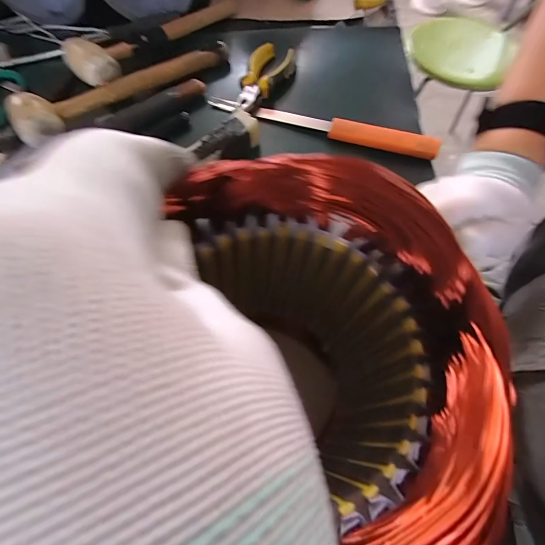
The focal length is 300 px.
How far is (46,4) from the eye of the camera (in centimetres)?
46.2

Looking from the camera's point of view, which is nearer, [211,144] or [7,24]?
[211,144]

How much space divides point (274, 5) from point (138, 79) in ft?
0.87

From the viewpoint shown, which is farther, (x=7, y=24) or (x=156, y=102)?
(x=7, y=24)

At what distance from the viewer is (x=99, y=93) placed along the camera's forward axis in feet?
1.17

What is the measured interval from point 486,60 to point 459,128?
0.50m

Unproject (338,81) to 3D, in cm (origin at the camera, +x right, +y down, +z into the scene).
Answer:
(8.7, -25.0, 38.5)

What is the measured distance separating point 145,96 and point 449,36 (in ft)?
3.34

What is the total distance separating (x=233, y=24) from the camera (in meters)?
0.45

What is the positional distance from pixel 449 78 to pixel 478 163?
87.1 centimetres

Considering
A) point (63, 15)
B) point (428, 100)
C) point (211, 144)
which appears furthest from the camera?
point (428, 100)

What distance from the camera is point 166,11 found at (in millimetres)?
446

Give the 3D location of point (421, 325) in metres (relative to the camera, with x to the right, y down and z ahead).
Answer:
(0.059, 0.021, 0.119)

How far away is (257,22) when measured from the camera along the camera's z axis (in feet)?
1.50

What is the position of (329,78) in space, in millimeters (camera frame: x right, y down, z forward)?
(75, -254, 386)

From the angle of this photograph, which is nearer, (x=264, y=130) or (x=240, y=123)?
(x=240, y=123)

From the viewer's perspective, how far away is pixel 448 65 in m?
0.90

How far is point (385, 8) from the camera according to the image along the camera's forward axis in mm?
456

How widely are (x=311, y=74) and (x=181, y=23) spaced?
21.0 cm

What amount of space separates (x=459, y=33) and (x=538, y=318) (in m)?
1.11

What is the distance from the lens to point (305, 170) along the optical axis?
0.11m

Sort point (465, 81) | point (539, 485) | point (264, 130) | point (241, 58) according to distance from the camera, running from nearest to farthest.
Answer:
point (539, 485) < point (264, 130) < point (241, 58) < point (465, 81)

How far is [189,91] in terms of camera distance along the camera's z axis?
1.196 feet
